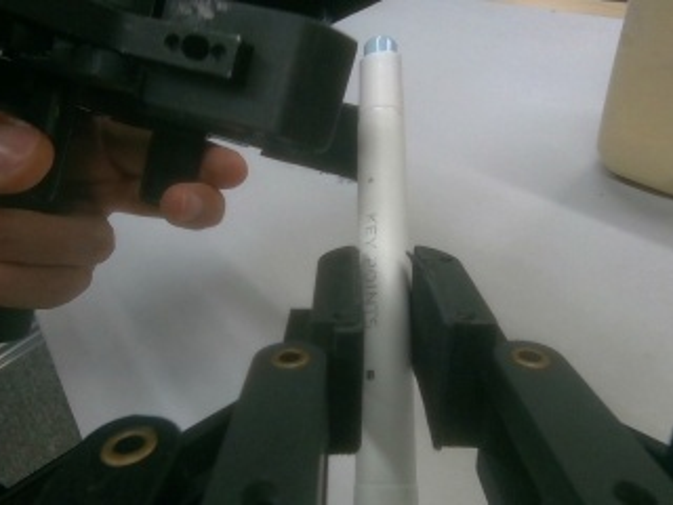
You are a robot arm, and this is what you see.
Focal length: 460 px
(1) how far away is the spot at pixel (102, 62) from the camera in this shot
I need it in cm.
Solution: Maybe 9.4 cm.
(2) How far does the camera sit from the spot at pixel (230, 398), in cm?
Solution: That's 19.5 cm.
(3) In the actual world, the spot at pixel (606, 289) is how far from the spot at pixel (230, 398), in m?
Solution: Best guess: 0.171 m.
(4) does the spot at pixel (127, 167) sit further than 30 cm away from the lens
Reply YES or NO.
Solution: NO
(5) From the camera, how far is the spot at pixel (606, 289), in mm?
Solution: 199 mm from the camera.
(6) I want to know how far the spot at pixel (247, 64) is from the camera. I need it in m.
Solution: About 0.088 m.
